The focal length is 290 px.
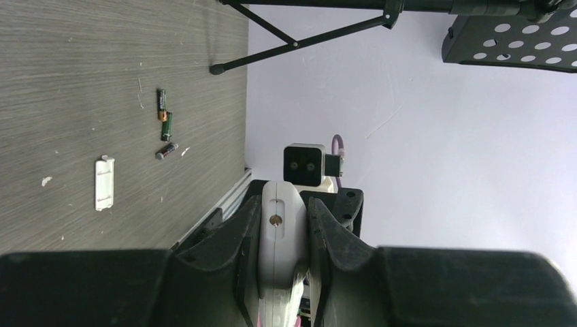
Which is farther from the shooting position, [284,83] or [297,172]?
[284,83]

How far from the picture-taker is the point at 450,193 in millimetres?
741

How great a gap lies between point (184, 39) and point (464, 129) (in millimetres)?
627

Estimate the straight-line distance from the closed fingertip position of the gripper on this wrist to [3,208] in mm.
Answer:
240

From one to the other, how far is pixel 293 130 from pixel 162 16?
43.7 centimetres

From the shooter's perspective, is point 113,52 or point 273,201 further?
point 113,52

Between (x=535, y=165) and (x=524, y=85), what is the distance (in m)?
0.190

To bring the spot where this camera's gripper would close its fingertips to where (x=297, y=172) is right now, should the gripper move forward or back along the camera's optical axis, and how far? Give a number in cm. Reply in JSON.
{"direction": "forward", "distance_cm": 15.9}

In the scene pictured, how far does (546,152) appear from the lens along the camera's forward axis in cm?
66.3

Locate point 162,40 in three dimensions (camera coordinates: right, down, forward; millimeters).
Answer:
(-169, -166, 392)

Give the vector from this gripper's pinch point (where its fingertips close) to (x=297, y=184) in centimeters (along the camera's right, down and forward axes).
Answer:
(1.3, 0.3, 16.1)

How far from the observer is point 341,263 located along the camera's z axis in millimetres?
63

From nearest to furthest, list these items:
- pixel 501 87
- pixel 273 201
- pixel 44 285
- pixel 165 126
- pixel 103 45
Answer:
pixel 44 285 → pixel 273 201 → pixel 103 45 → pixel 165 126 → pixel 501 87

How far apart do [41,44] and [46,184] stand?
12.1 cm

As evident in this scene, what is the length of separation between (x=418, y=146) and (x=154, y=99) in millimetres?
597

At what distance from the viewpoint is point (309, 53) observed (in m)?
0.696

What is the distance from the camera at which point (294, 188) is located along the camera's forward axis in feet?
0.421

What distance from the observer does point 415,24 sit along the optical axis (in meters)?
0.631

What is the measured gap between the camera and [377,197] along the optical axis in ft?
2.578

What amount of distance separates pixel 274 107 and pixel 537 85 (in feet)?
1.920

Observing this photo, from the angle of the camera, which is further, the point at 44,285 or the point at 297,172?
the point at 297,172

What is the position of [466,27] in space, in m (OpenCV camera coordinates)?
(0.321, -0.246, 0.524)

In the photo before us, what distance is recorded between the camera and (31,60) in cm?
23.8

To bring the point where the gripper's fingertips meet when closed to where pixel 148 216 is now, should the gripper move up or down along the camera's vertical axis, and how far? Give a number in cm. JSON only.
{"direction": "down", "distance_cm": 5.7}

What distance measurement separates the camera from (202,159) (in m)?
0.553

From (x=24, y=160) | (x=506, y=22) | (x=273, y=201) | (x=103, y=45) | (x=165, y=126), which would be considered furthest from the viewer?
(x=506, y=22)

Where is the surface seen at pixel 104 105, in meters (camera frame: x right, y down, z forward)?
(-0.198, -0.063, 0.314)
